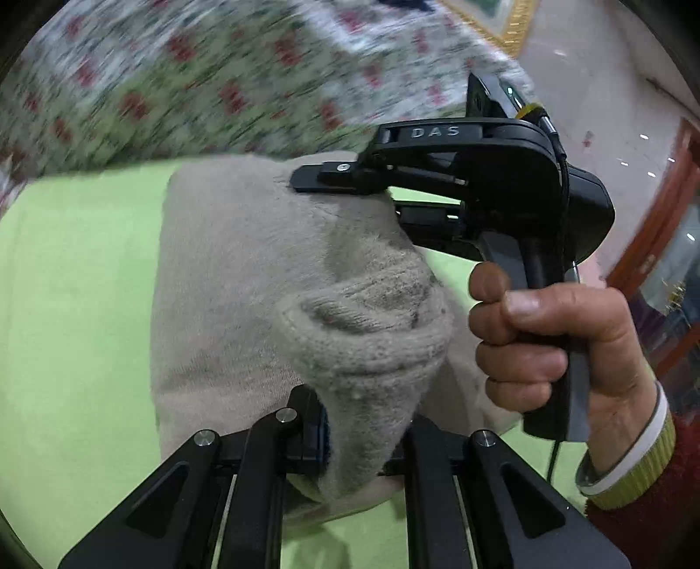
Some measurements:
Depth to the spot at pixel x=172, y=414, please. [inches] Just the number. 4.2
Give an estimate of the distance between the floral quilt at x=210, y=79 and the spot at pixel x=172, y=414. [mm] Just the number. 379
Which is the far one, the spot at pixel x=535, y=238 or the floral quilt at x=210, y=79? floral quilt at x=210, y=79
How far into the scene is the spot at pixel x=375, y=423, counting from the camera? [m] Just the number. 0.060
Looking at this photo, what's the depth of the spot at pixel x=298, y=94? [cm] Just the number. 30.1
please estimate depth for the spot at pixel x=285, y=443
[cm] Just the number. 7.1
